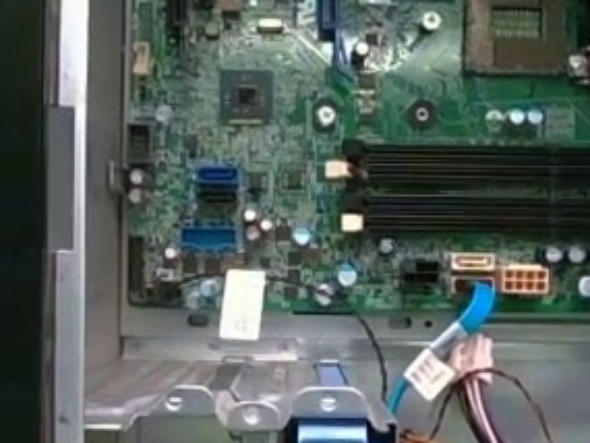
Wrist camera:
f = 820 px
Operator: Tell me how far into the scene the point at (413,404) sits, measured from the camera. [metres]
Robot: 0.335m
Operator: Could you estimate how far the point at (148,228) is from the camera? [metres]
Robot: 0.332m
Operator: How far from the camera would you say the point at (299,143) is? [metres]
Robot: 0.335m
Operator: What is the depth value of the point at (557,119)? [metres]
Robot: 0.336m
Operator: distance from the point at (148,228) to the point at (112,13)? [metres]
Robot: 0.086m
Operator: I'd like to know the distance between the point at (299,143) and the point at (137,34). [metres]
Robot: 0.080m
